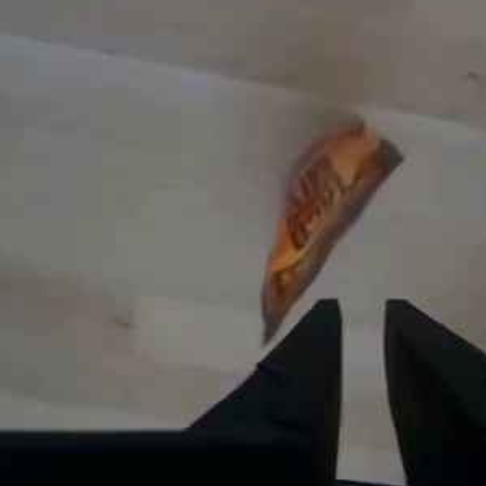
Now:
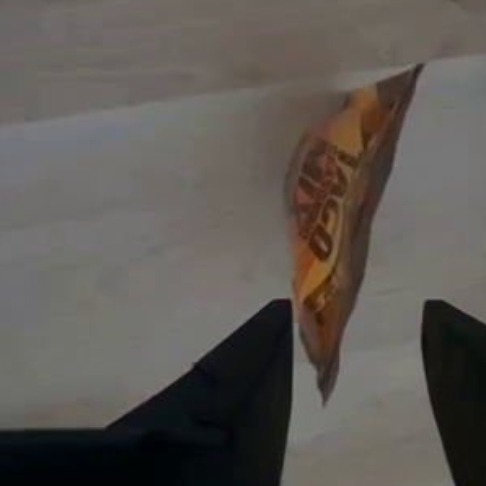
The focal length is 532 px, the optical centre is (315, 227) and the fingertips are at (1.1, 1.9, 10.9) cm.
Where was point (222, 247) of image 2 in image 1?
[223, 203]
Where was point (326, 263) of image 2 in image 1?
[298, 253]
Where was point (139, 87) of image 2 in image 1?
[202, 57]
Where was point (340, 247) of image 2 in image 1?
[311, 248]
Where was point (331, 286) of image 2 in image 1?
[296, 271]
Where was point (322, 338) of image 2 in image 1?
[277, 304]
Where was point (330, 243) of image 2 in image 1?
[305, 240]
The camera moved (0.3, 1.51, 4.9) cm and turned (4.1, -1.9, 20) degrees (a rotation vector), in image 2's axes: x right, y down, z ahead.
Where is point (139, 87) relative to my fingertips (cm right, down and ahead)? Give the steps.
In image 1: (202, 57)
Lens distortion: small
With the camera's turn undone = (202, 57) rotated by (-4.1, 1.9, -20) degrees = (178, 143)
Disparity in y = 143 − 87 = 56 px
Pixels from centre = 143 − 227 = -84 px
Depth = (focal length × move down − pixels from centre × move ahead) / disparity = (532 × 1.51 − (-84) × 4.9) / 56 = (803.32 − (-411.6)) / 56 = 1214.92 / 56 = 21.7 cm
Right of the camera = (x − centre x) × depth / focal length = (139 − 315) × 21.7 / 532 = -7.2 cm
Down from the camera = (y − centre y) × depth / focal length = (87 − 227) × 21.7 / 532 = -5.7 cm
From the fingertips = (right, down, depth) − fingertips = (-7.2, -5.7, 21.7) − (1.1, 1.9, 10.9) = (-8.3, -7.6, 10.8) cm
Between the fingers? no
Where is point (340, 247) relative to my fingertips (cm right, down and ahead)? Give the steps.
In image 1: (311, 248)
Lens distortion: small
With the camera's turn undone = (311, 248) rotated by (-4.1, 1.9, -20) degrees = (342, 283)
Disparity in y = 283 − 247 = 36 px
Pixels from centre = 283 − 227 = 56 px
Depth = (focal length × move down − pixels from centre × move ahead) / disparity = (532 × 1.51 − 56 × 4.9) / 36 = (803.32 − 274.4) / 36 = 528.92 / 36 = 14.7 cm
Right of the camera = (x − centre x) × depth / focal length = (340 − 315) × 14.7 / 532 = 0.7 cm
Down from the camera = (y − centre y) × depth / focal length = (247 − 227) × 14.7 / 532 = 0.6 cm
From the fingertips = (right, down, depth) − fingertips = (0.7, 0.6, 14.7) − (1.1, 1.9, 10.9) = (-0.4, -1.3, 3.8) cm
Between the fingers? no
